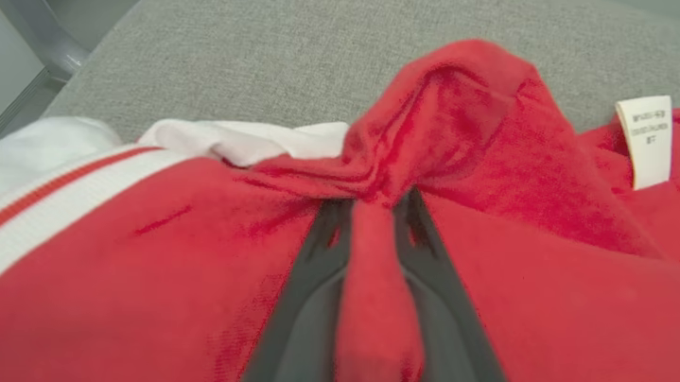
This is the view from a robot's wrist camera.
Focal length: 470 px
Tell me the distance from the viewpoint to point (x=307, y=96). That's 0.224 m.
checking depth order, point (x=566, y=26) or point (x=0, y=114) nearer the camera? That's point (x=566, y=26).
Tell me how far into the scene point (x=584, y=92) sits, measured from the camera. Roughly 0.222 m.
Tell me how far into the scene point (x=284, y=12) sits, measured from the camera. Roughly 0.256 m from the viewpoint.
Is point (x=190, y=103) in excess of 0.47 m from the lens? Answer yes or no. No.
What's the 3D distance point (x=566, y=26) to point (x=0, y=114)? approx 0.620 m
